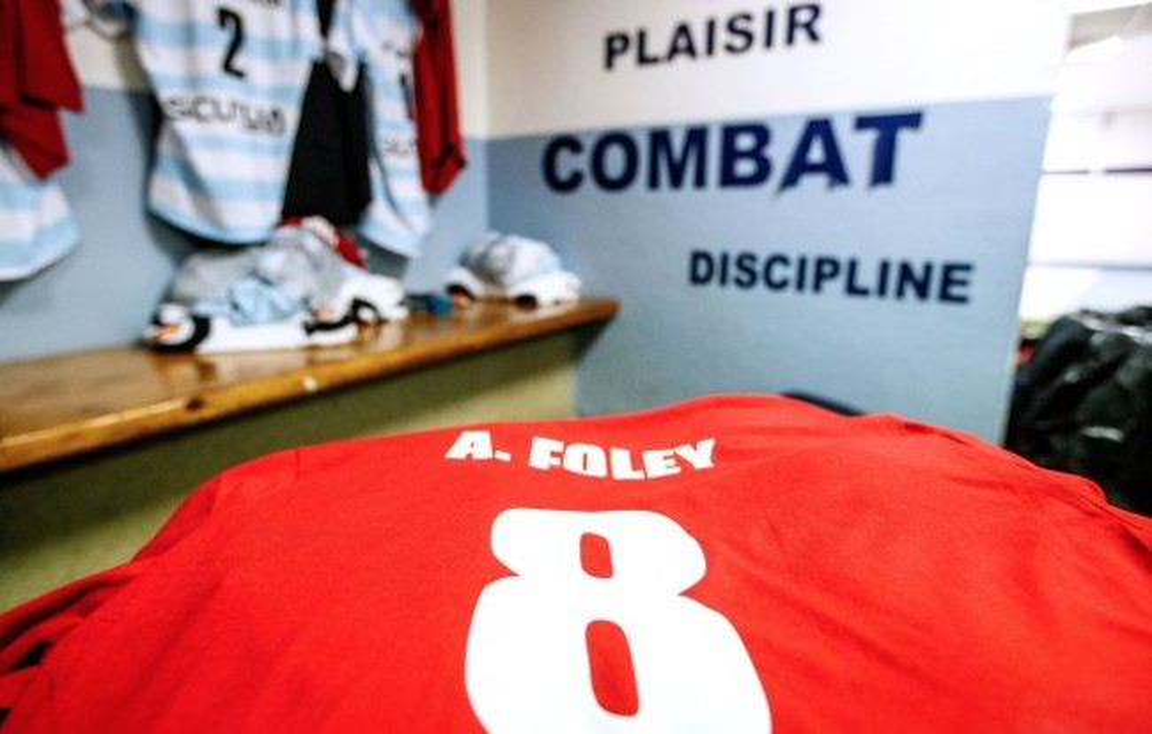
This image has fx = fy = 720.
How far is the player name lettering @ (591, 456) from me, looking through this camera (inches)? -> Maybe 26 inches.
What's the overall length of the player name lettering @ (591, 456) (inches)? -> I'd say 9 inches.
